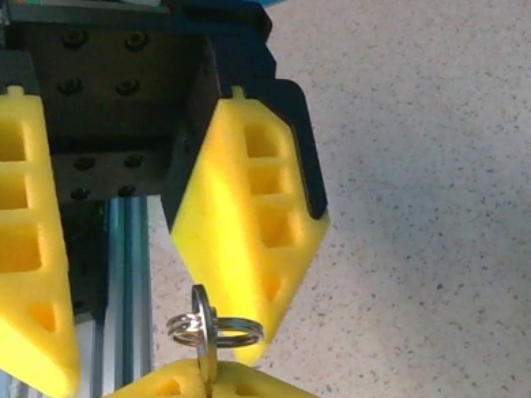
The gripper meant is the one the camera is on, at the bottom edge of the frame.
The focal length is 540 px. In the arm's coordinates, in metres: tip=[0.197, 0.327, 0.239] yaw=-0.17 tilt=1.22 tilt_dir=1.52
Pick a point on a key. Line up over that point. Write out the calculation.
Key: pixel (204, 355)
Going straight down, the gripper lands at: (211, 390)
Error right in the image: about 0.003 m
Error up in the image: about 0.001 m
Image right, in the arm's axes = (cos(yaw), sin(yaw)) = (cos(-0.17), sin(-0.17)) = (0.986, -0.169)
Image up, in the arm's axes = (-sin(yaw), cos(yaw)) = (0.169, 0.986)
Move = error right * image right + error up * image up = 0.003 * (0.986, -0.169) + 0.001 * (0.169, 0.986) = (0.003, 0.000) m
Target = tip + move = (0.197, 0.327) + (0.003, 0.000) = (0.200, 0.327) m
Length of the move = sqrt(0.003^2 + 0.000^2) = 0.003 m
Lined up already (within 0.02 m)? 0.003 < 0.02, so yes
